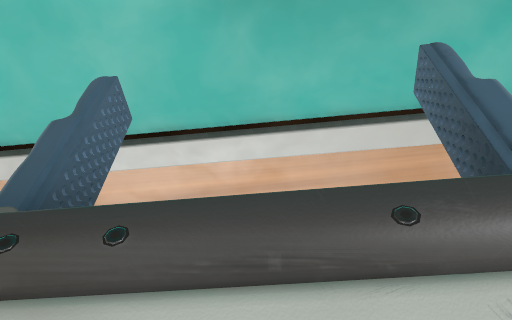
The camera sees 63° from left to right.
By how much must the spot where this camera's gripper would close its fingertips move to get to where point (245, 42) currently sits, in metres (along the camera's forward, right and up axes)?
(0.081, -0.010, 0.038)

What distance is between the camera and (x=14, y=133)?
0.932 feet

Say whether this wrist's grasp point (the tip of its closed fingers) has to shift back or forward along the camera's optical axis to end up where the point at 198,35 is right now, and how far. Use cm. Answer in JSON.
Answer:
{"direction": "forward", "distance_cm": 7.9}

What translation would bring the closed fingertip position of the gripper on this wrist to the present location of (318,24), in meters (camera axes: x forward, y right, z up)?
(0.074, 0.031, 0.046)

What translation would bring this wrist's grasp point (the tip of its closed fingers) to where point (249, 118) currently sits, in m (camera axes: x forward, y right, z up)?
(0.113, -0.008, -0.002)

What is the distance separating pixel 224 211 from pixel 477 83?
0.091 metres

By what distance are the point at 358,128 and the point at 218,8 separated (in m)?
0.112

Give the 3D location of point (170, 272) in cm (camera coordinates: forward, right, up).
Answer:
(6.7, -1.4, -1.8)

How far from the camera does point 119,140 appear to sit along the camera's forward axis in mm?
156

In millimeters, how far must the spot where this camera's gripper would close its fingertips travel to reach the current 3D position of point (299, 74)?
98

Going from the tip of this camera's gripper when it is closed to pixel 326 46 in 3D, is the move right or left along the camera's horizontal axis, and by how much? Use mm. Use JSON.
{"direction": "right", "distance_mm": 37}

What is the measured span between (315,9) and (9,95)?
19.6cm

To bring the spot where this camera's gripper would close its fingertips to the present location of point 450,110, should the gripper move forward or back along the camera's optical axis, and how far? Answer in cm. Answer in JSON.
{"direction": "back", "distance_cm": 3.5}

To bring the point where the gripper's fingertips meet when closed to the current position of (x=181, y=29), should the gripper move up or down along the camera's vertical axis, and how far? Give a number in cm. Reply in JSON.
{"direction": "up", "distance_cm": 4.5}

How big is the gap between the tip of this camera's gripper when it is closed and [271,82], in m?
0.099

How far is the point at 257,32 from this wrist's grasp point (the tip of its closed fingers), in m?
0.088

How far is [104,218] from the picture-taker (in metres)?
0.079

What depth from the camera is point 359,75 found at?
25.4cm

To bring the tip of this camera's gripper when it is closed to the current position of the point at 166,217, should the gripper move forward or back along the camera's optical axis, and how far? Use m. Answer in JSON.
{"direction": "back", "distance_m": 0.084}

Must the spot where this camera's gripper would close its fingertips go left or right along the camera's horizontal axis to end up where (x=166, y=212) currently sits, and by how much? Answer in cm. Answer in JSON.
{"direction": "left", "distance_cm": 2.1}
